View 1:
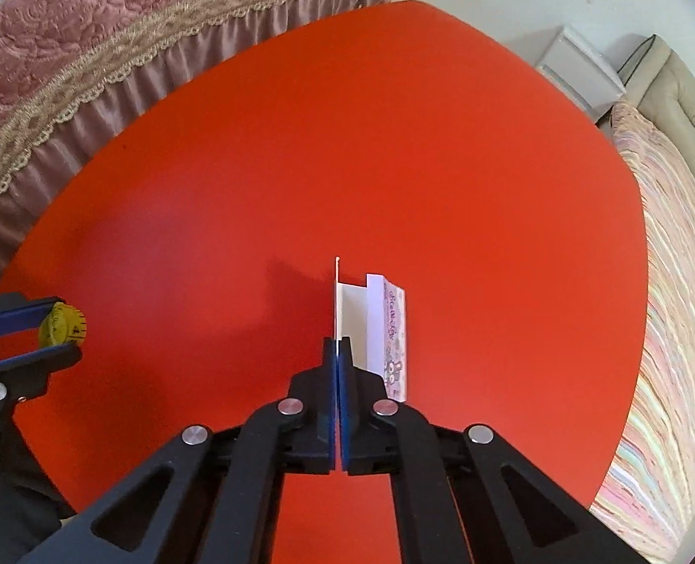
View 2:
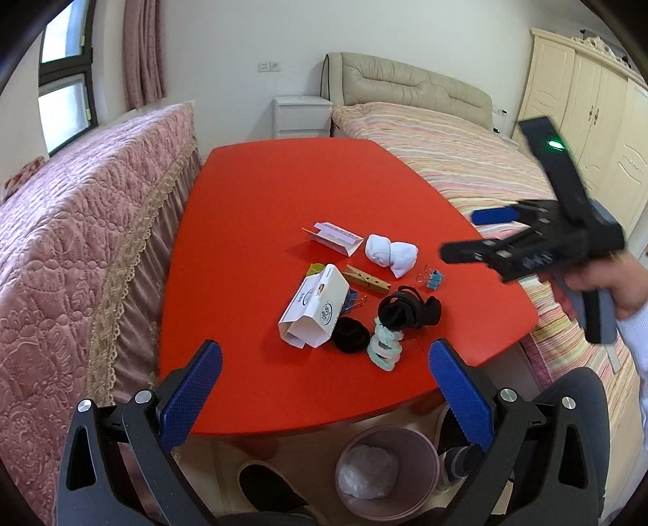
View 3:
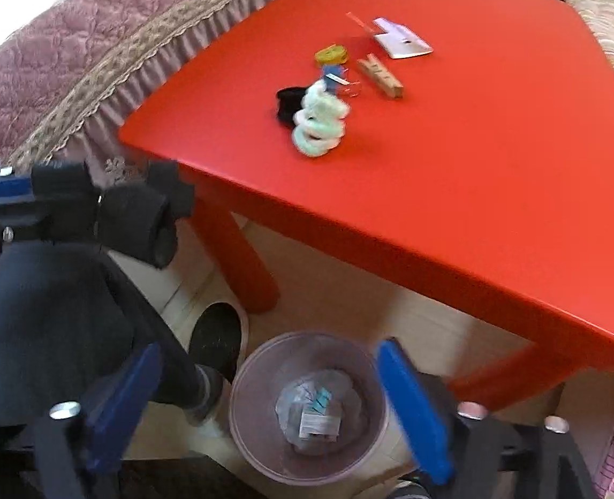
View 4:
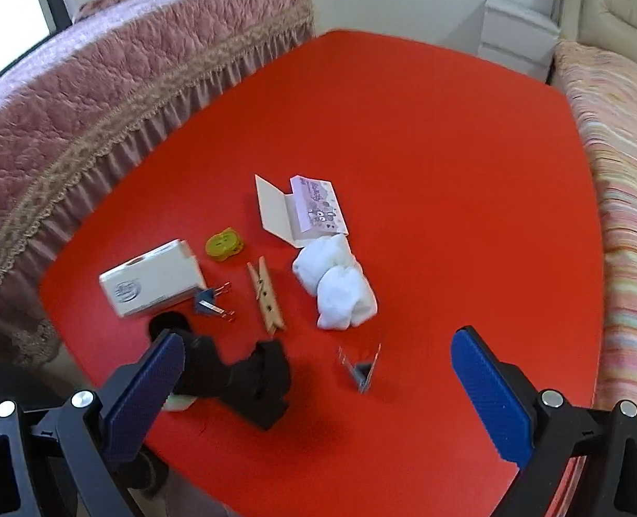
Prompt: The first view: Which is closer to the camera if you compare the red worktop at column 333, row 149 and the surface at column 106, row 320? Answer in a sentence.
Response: That's the surface at column 106, row 320.

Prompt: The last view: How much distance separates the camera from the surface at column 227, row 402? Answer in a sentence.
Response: Its depth is about 17.1 centimeters.

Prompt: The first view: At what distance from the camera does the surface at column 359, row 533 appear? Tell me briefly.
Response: 13.6 centimeters.

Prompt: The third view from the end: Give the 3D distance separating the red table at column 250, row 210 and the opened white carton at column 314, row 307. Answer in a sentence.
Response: That's roughly 26.5 centimeters.

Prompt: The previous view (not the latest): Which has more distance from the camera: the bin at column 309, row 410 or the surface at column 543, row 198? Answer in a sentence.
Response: The bin at column 309, row 410 is further away.

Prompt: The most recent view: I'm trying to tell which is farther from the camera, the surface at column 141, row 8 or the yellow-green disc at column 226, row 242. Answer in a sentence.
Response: The surface at column 141, row 8 is farther.

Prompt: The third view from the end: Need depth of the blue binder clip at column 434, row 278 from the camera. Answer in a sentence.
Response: That's 29.8 centimeters.

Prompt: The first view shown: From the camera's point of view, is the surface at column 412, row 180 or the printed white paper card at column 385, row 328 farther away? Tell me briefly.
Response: The surface at column 412, row 180.

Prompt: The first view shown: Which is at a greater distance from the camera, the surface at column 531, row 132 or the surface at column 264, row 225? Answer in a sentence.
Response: The surface at column 531, row 132 is farther.

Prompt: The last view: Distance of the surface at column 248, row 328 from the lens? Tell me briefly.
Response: 22.8 centimeters, roughly.

